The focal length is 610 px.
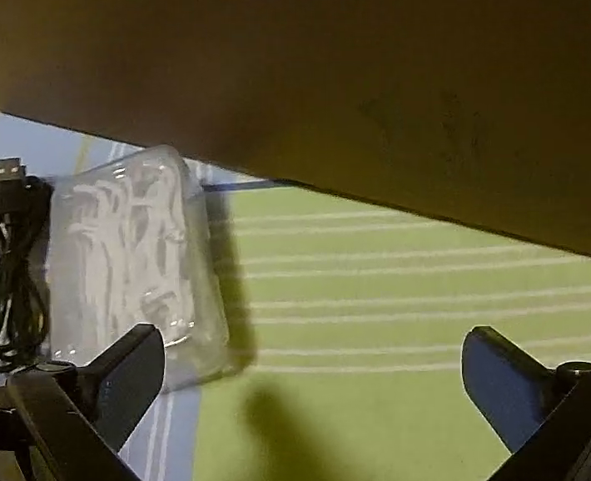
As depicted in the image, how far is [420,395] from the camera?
0.188m

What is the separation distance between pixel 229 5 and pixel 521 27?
75mm

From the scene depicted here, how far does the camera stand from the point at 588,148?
0.478 ft

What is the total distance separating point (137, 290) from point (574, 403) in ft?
0.502

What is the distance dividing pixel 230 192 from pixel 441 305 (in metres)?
0.093

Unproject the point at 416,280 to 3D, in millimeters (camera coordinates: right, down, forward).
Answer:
(41, 14, 207)

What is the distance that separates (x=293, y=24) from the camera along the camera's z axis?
0.150 m

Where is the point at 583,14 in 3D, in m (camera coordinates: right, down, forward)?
(0.058, -0.044, 0.109)

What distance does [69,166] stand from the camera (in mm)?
269

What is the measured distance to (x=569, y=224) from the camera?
0.597ft

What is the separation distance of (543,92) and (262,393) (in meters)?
0.127

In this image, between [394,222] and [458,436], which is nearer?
[458,436]

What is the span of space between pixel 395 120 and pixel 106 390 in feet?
0.355

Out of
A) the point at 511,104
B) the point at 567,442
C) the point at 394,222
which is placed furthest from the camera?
the point at 394,222

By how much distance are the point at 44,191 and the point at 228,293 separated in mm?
100

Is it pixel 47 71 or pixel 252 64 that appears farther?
pixel 47 71

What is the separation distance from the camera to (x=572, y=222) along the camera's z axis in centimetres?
18.0

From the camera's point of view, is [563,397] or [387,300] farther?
[387,300]

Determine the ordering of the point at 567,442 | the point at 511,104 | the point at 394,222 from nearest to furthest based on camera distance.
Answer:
1. the point at 567,442
2. the point at 511,104
3. the point at 394,222

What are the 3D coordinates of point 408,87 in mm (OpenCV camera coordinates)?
(29, -39, 156)

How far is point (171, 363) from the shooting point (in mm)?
195

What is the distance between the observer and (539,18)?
11.6 centimetres

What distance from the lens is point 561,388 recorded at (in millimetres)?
92
